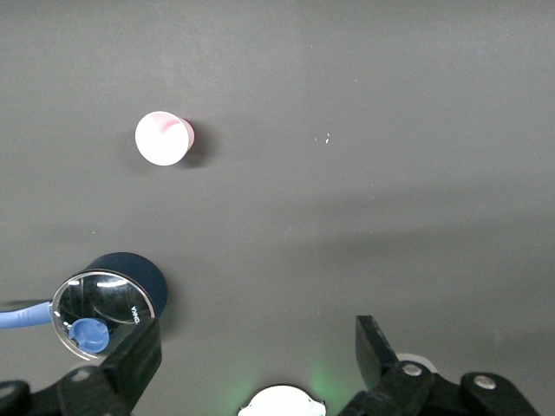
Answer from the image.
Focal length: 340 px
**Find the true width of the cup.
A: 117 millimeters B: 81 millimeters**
B: 81 millimeters

